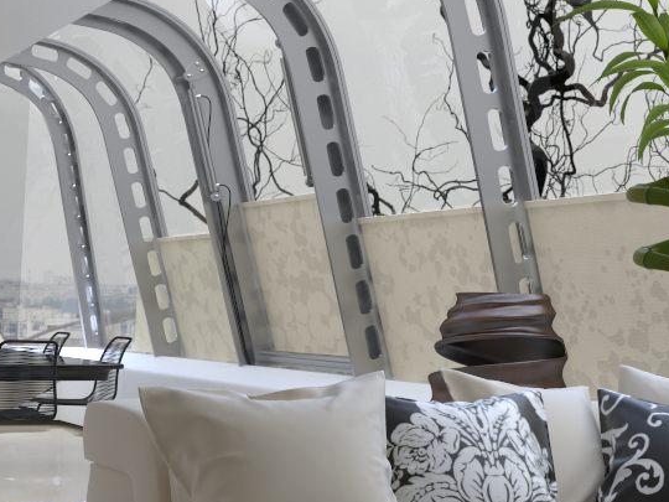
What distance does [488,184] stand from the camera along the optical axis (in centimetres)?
556

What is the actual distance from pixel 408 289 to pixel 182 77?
2512 millimetres

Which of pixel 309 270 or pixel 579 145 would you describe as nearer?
pixel 579 145

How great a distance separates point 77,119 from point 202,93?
282 centimetres

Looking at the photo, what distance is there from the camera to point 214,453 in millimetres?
2444

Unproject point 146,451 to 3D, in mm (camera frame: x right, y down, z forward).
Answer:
(-457, 492, 2726)

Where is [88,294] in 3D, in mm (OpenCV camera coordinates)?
(-2439, 435, 11182)

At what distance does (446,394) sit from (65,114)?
6940mm

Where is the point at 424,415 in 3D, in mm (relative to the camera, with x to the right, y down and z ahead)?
(225, 413, 2737)

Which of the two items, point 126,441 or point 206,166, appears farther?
point 206,166

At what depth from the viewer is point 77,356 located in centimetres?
1061

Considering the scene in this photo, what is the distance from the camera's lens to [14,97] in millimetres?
10433

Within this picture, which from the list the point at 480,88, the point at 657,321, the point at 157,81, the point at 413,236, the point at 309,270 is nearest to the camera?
the point at 657,321

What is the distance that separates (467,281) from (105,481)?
138 inches

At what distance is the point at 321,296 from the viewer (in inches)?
296

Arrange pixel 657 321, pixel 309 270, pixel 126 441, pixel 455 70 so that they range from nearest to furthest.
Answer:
pixel 126 441 → pixel 657 321 → pixel 455 70 → pixel 309 270

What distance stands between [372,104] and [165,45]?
6.44 ft

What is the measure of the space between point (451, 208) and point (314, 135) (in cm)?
113

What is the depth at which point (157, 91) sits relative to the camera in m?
8.94

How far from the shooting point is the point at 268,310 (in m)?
8.19

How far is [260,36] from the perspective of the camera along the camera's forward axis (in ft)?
24.3

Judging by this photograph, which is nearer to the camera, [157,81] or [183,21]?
[183,21]

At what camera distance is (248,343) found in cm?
827
